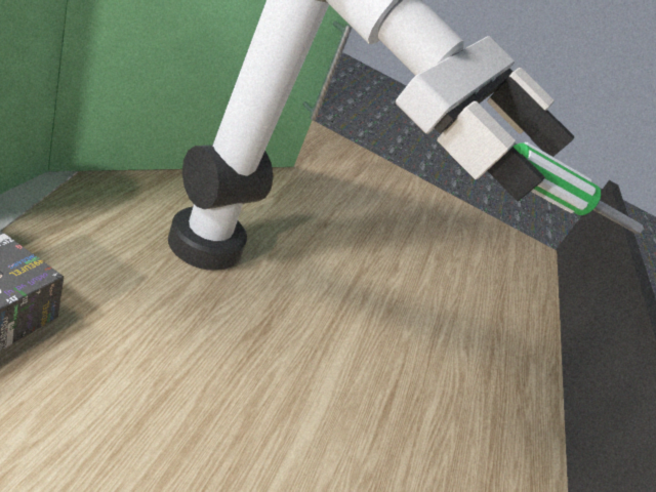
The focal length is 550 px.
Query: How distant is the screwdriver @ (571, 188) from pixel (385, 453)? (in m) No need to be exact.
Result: about 0.34m
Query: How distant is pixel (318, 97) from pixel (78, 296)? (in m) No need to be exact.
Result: about 0.46m
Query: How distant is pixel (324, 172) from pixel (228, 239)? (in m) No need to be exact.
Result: about 0.36m
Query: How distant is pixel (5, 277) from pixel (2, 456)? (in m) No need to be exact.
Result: about 0.15m
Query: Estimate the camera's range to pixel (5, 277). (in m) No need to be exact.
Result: about 0.51m
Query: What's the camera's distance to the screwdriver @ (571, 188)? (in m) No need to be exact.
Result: about 0.38m
